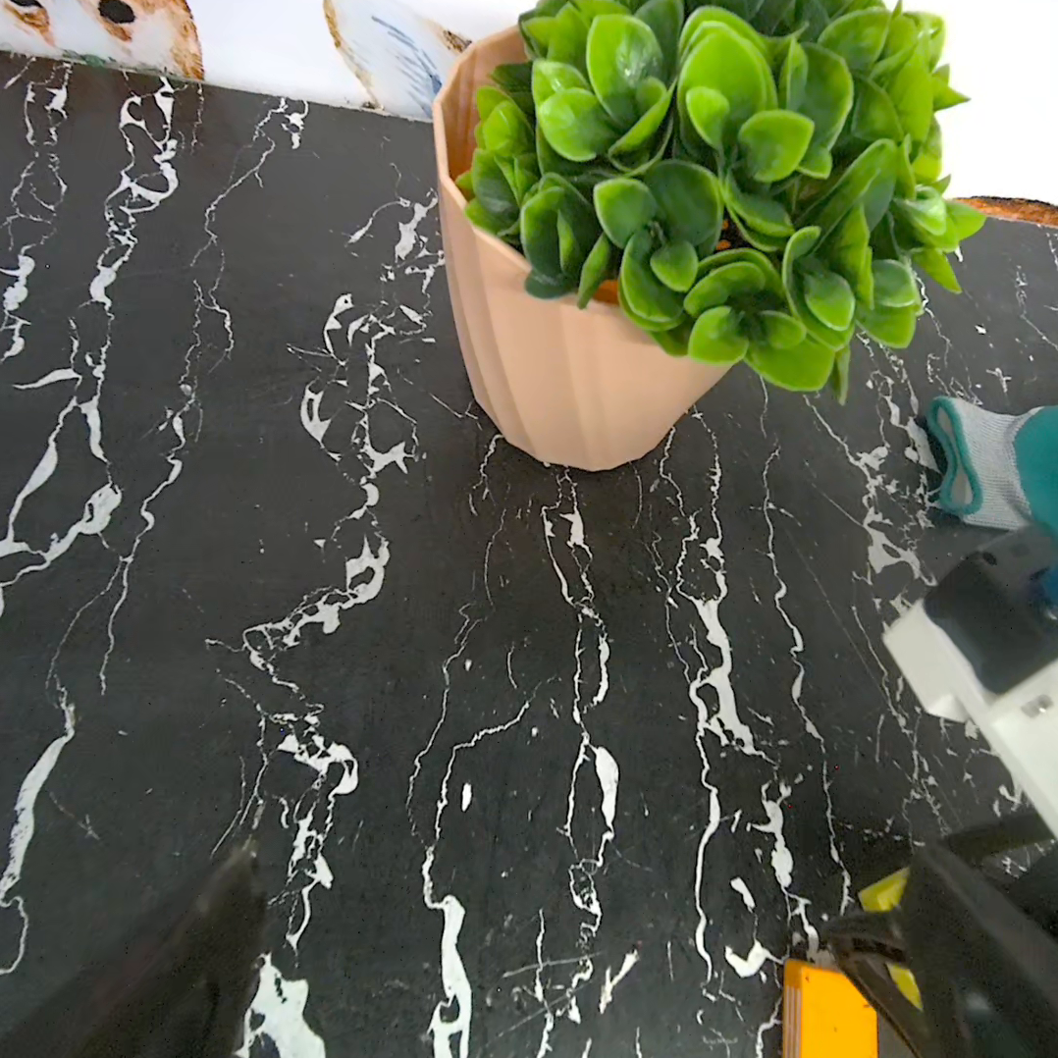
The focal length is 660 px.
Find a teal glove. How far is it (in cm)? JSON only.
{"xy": [1038, 465], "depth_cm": 34.4}
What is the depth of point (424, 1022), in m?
0.21
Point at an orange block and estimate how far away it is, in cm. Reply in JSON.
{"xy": [829, 1022], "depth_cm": 22.6}
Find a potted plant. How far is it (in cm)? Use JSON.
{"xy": [692, 142], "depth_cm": 16.5}
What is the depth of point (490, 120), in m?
0.18
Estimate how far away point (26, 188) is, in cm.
31.2
